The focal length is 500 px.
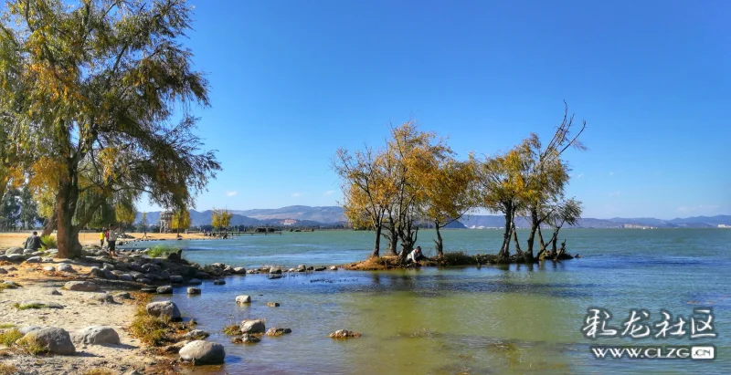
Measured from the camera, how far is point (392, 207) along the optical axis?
36.2 metres

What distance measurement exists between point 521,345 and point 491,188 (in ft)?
93.9

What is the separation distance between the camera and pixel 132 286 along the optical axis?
20.8 meters

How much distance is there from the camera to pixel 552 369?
10.0 metres

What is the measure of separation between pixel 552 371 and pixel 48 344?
945 centimetres

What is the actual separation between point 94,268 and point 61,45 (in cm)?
922

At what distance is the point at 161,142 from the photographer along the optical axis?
2348 cm

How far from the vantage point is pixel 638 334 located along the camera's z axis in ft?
44.0

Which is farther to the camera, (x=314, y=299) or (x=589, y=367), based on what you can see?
(x=314, y=299)

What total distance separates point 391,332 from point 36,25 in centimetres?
1788

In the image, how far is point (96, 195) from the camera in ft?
95.5

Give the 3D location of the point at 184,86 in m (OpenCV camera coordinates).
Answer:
(-8.62, -4.82, 23.66)

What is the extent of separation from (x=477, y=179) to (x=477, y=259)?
6260 millimetres

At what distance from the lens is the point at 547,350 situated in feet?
38.2

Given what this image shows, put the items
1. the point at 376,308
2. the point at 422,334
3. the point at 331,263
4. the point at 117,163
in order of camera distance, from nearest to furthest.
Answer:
the point at 422,334, the point at 376,308, the point at 117,163, the point at 331,263

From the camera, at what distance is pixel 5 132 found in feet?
65.1

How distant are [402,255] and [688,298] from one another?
19.5 metres

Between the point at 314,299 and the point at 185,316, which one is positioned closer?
the point at 185,316

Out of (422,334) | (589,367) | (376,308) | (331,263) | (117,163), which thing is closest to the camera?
(589,367)

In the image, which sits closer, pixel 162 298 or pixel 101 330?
pixel 101 330

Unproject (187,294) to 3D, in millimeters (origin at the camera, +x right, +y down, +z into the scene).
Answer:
(-7412, 4459, 20750)

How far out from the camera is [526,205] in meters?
39.9

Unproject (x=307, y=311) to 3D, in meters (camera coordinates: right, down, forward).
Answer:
(-1.98, 4.23, 16.95)
